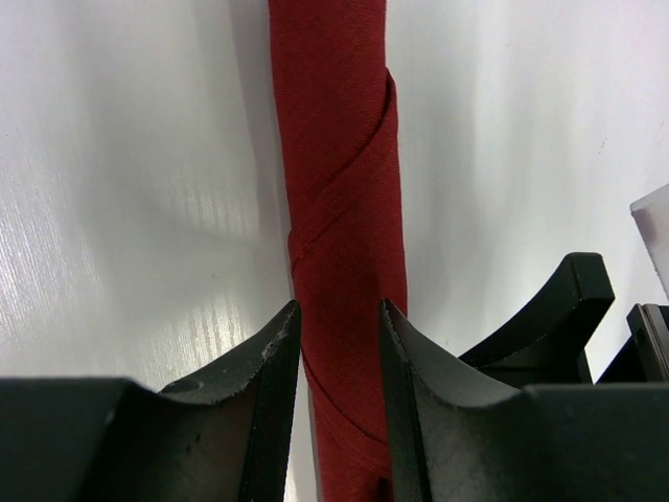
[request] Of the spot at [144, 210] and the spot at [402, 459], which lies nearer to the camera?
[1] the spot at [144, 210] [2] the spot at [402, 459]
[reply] [2]
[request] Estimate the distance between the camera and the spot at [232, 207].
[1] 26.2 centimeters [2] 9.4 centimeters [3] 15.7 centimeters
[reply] [3]
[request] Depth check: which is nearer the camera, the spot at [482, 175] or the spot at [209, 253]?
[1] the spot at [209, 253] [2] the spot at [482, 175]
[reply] [1]
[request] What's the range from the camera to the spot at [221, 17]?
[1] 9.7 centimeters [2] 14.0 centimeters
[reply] [2]
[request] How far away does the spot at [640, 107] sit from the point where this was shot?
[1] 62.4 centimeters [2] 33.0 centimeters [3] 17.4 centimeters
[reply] [2]
